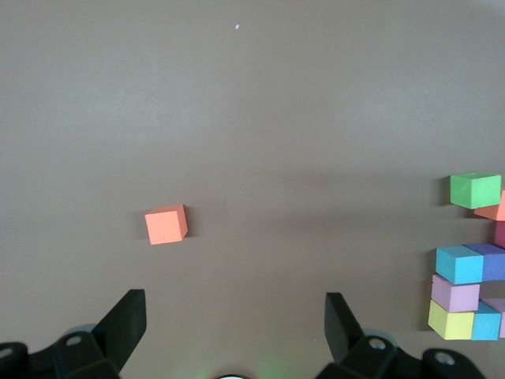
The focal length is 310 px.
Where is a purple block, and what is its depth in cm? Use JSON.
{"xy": [454, 298], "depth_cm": 63.0}
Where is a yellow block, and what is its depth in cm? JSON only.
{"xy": [451, 325], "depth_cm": 64.5}
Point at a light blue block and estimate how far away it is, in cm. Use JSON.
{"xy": [460, 264], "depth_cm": 61.6}
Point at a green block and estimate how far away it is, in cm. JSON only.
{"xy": [476, 189], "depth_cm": 58.7}
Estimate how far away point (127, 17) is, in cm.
56.2
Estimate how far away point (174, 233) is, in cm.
57.8
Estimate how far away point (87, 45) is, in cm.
56.7
